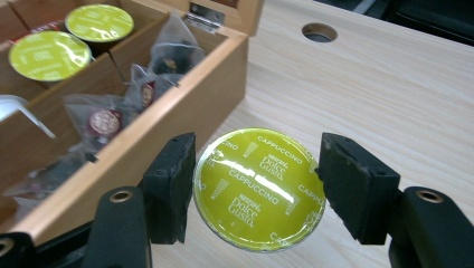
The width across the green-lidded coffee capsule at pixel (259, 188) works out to 44mm.
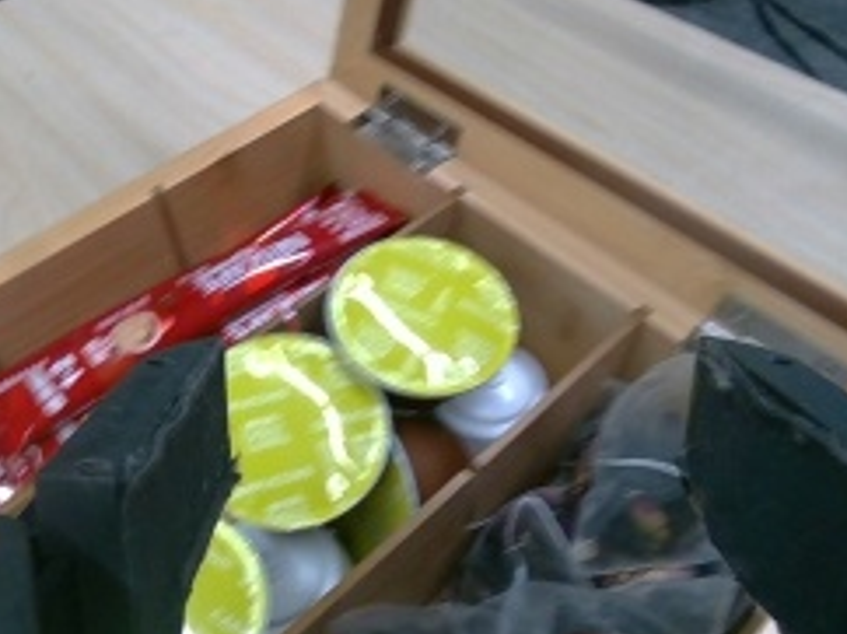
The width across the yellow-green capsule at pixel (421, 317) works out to 54mm.
